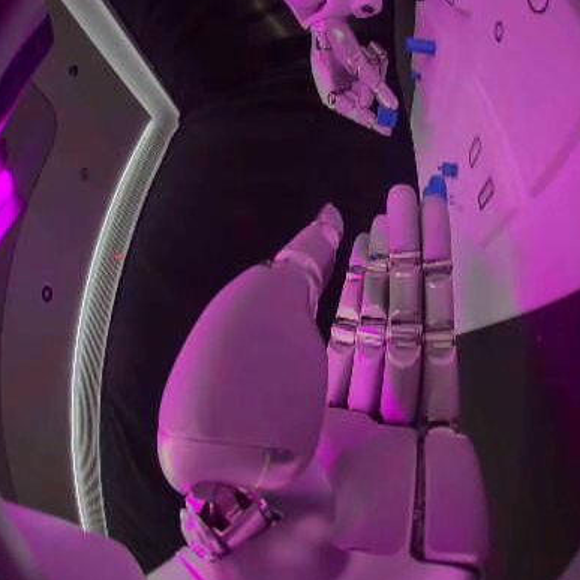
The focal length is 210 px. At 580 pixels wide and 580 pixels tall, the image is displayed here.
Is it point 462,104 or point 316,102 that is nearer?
point 462,104

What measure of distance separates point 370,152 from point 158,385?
48.87 inches

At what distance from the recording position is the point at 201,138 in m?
1.121

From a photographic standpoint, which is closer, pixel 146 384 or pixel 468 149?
pixel 468 149

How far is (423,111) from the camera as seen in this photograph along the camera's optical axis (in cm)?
23.6

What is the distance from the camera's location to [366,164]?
67.2 centimetres

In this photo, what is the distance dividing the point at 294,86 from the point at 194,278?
98.9 cm

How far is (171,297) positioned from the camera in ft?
2.898

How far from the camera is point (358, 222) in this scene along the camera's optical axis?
2.081 feet

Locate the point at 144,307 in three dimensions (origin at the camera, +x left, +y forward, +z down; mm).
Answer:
(797, 952, 79)

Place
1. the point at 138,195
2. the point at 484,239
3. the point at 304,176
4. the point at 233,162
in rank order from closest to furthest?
the point at 484,239 → the point at 304,176 → the point at 233,162 → the point at 138,195

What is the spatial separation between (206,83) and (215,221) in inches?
42.70

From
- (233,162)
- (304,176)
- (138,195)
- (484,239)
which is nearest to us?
(484,239)

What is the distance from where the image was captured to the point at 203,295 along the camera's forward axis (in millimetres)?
809

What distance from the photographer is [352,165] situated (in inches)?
27.18

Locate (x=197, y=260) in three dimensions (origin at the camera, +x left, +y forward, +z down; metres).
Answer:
(0.422, 0.866, -0.108)

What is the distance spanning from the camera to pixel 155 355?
2.809 feet

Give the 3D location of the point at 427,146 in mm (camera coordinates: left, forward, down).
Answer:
(-211, 237, -182)

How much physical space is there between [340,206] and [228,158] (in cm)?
65.9

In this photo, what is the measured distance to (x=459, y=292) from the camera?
0.159 metres

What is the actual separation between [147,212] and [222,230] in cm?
79.3

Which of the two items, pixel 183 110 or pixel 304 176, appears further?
pixel 183 110

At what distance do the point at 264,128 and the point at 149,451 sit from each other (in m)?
1.429
